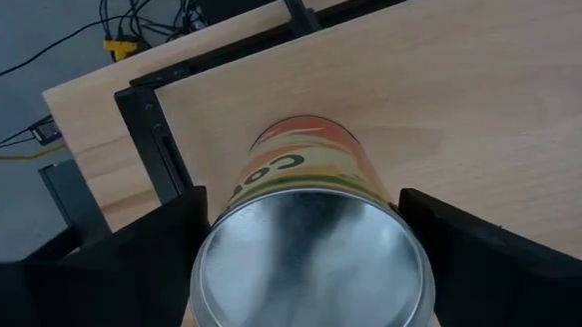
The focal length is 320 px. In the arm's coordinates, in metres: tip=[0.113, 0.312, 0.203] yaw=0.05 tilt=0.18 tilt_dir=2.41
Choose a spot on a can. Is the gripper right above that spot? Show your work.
Can: at (312, 257)
Spot straight below the gripper: (310, 206)
Gap right in the image ≈ 0.002 m
Gap up in the image ≈ -0.008 m
Image right, in the arm's axes = (cos(yaw), sin(yaw)) = (cos(0.05), sin(0.05)) = (0.999, 0.050)
Image up, in the arm's axes = (-sin(yaw), cos(yaw)) = (-0.050, 0.999)
Move = gap right · image right + gap up · image up = 0.002 · (0.999, 0.050) + (-0.008) · (-0.050, 0.999) = (0.002, -0.008) m
Target = tip + move = (0.113, 0.312) + (0.002, -0.008) = (0.115, 0.304) m
Length of the move = √(0.002² + (-0.008)²) = 0.008 m
Lined up (within 0.02 m)? 0.008 < 0.02, so yes
